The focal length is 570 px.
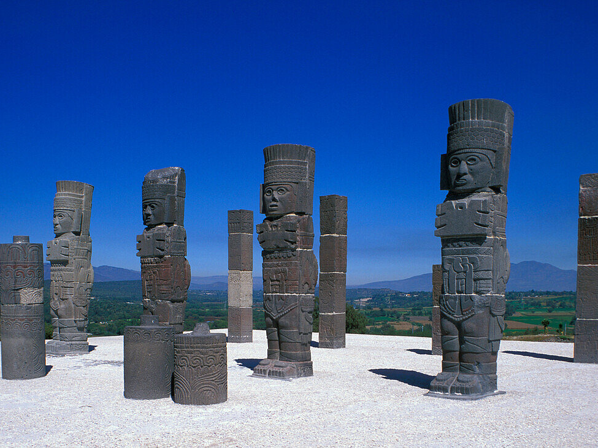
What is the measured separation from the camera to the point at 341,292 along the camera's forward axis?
15.3m

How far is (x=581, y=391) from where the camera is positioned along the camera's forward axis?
29.5 feet

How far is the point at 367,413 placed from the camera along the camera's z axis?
23.4ft

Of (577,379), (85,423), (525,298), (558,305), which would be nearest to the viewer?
(85,423)

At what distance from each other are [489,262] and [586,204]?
571cm

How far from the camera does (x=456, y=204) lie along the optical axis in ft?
27.5

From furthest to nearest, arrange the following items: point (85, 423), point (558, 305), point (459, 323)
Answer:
point (558, 305)
point (459, 323)
point (85, 423)

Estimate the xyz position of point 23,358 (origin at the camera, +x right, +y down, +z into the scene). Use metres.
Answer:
(-4.83, 2.37, 10.00)

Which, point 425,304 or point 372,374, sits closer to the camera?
point 372,374

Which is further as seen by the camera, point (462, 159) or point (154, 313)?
point (154, 313)

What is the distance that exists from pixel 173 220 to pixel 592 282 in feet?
29.7

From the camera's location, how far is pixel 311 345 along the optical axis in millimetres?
15836

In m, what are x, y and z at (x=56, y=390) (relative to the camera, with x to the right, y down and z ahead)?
(-3.77, 2.59, 8.83)

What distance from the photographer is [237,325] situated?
16702mm

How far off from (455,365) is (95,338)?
12.9 meters

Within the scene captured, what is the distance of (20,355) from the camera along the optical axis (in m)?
9.99

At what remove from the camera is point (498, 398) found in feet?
26.6

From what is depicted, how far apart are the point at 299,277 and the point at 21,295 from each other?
16.5 ft

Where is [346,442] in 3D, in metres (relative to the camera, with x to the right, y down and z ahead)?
(0.48, 2.22, 5.80)

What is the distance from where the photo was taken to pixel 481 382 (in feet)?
26.5

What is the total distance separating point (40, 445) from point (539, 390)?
7.15 metres

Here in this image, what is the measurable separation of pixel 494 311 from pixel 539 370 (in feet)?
13.4
